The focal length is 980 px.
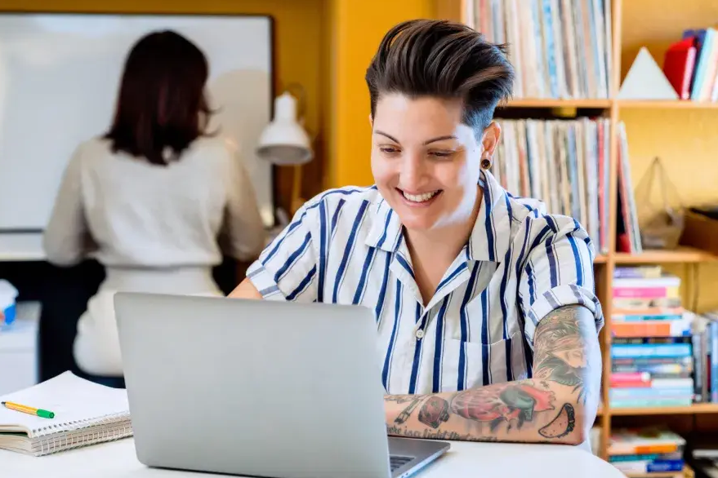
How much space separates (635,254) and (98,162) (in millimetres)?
1593

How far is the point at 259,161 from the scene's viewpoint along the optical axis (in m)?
3.62

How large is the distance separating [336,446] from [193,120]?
2.00m

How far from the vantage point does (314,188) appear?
3.70m

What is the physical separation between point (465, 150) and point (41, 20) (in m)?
2.42

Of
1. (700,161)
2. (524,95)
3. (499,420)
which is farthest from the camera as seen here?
(700,161)

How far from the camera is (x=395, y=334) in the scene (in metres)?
1.69

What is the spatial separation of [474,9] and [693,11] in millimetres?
865

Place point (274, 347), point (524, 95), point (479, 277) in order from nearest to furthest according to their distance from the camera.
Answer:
point (274, 347) < point (479, 277) < point (524, 95)

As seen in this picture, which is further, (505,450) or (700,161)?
(700,161)

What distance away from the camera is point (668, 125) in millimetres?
3132

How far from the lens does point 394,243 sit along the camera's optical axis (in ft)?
5.66

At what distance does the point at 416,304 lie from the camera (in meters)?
1.69

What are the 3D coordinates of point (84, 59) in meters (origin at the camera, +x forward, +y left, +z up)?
(3.54, 0.99, 0.65)

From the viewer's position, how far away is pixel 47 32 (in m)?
3.52

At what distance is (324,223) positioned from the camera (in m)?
1.81

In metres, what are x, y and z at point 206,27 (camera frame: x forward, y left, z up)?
(3.58, 0.56, 0.77)

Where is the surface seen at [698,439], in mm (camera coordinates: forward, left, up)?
(3130, -1087, -642)

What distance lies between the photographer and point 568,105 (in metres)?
2.68

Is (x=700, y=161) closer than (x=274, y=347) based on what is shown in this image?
No

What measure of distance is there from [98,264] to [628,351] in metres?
1.85

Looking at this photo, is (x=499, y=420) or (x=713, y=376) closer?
(x=499, y=420)

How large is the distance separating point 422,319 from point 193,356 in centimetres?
58
